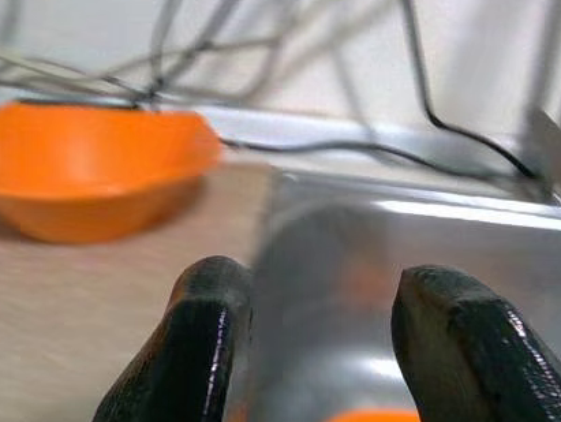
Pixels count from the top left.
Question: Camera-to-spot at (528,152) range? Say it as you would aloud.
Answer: Fifty centimetres.

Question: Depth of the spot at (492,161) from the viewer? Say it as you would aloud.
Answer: Fifty-one centimetres.

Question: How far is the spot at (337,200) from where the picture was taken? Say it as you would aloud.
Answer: Forty-four centimetres.

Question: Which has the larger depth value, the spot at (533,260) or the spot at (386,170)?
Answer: The spot at (386,170).

